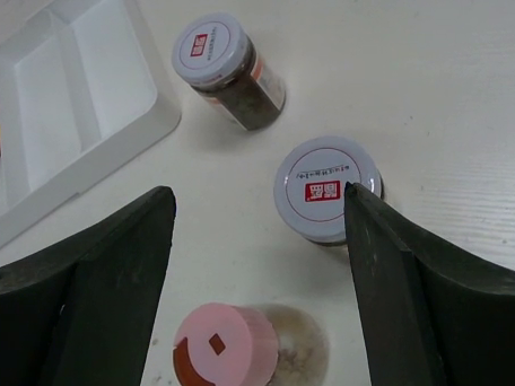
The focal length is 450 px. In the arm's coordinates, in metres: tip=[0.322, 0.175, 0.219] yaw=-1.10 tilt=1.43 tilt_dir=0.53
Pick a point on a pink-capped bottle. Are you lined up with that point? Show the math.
Pink-capped bottle: at (235, 353)
Going straight down, the gripper lands at: (380, 300)
Error right in the image ~ -0.055 m
Error up in the image ~ -0.039 m
Image right, in the arm's axes = (cos(yaw), sin(yaw)) = (cos(-1.10), sin(-1.10)) = (0.454, -0.891)
Image up, in the arm's axes = (-sin(yaw), cos(yaw)) = (0.891, 0.454)
Move = error right * image right + error up * image up = -0.055 * (0.454, -0.891) + (-0.039) * (0.891, 0.454) = (-0.060, 0.031) m
Goal = tip + move = (0.322, 0.175) + (-0.060, 0.031) = (0.262, 0.206) m
Length of the move = sqrt((-0.060)**2 + 0.031**2) = 0.068 m
Lined up (within 0.02 m)? 0.068 >= 0.02, so no
